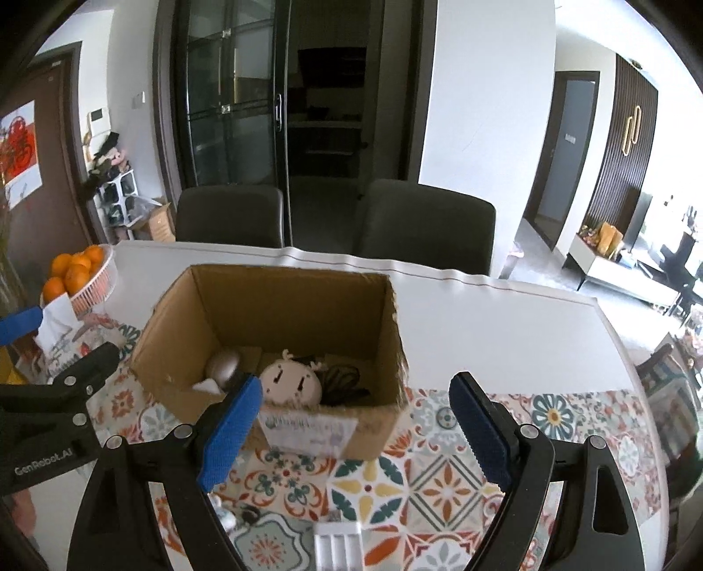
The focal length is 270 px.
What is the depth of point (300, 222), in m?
2.222
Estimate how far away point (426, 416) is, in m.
0.317
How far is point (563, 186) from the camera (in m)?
2.382
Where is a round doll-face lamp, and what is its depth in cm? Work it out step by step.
Position in the image: (291, 384)
Edges: (259, 374), (320, 382)
Size in pixels = √((320 - 259)² + (382 - 374)²) = 62 px
Real size ≈ 6.6 cm
Depth = focal length × real size / size in pixels = 270 × 6.6 / 62 = 28.7 cm
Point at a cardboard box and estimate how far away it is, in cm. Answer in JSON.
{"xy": [281, 307], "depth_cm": 30.6}
